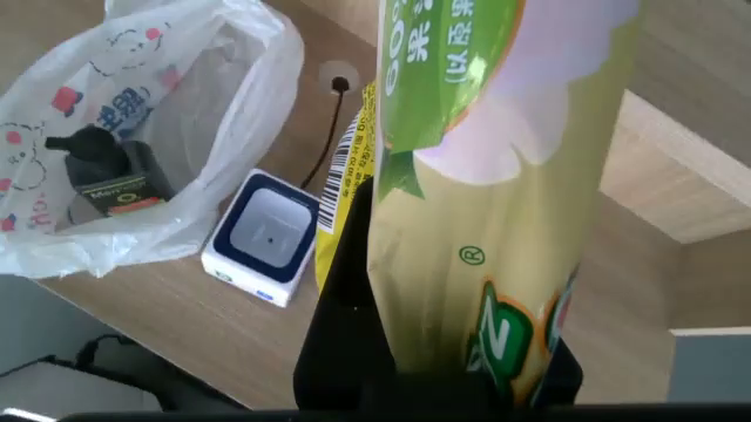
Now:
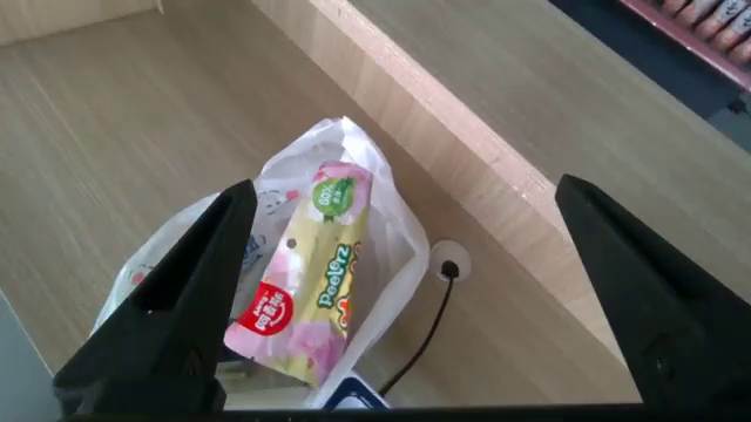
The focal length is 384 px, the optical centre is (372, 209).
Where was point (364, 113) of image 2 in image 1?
out of view
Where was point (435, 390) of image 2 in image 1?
hidden
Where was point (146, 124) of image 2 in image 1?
out of view
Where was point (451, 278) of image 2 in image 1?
[341, 91]
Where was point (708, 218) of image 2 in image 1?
out of view
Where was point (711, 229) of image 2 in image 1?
out of view
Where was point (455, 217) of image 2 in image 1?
[336, 37]
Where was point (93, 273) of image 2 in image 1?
out of view
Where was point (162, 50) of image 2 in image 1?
out of view
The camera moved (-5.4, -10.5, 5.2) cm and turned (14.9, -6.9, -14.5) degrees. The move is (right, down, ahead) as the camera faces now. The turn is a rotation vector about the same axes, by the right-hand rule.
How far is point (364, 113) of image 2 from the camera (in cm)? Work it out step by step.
Match in image 1: out of view, so can't triangulate
Depth by eye ~ 57.4 cm
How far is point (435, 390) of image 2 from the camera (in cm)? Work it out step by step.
Match in image 1: hidden, so can't triangulate
Depth by eye ~ 41.3 cm
